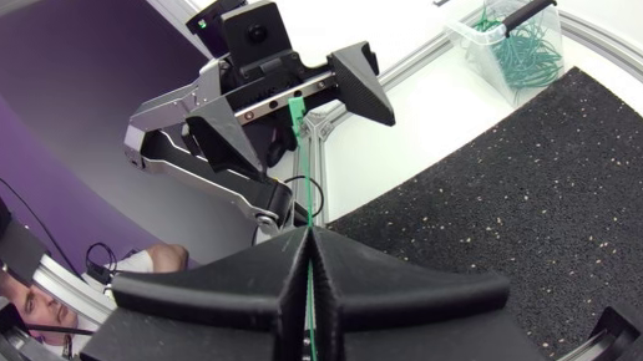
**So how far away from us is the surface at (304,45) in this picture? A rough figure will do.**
70cm

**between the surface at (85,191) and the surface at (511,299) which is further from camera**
the surface at (85,191)

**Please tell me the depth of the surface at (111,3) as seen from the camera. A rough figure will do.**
127cm

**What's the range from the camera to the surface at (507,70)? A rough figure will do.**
38cm

